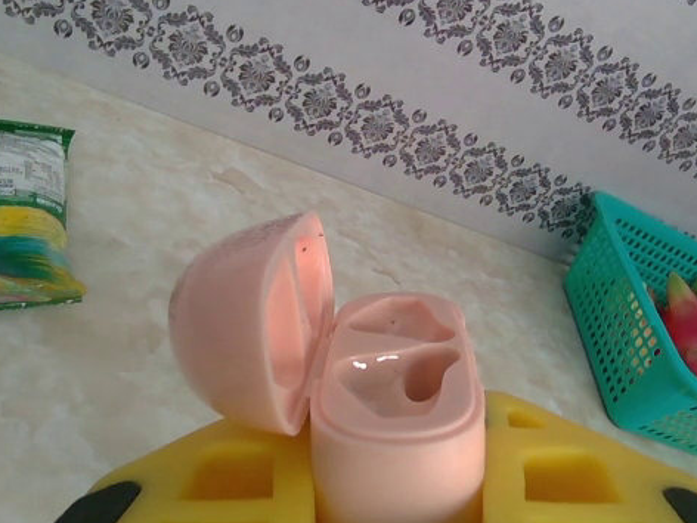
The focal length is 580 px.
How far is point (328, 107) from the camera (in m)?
0.531
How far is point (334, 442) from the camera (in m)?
0.062
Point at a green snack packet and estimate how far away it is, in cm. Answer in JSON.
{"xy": [0, 170], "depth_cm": 34.6}
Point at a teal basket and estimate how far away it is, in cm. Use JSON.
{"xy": [650, 392], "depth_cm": 48.4}
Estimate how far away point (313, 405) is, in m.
0.066
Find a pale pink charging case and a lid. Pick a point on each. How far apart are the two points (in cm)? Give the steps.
Pale pink charging case: at (384, 375), depth ≈ 7.4 cm
Lid: at (253, 299), depth ≈ 6.5 cm
Offset in the image plane ≈ 1.8 cm
Depth offset = 7.4 − 6.5 = 0.9 cm
Total distance = √(offset in the image plane² + depth offset²) = √(1.8² + 0.9²) = 2.0 cm
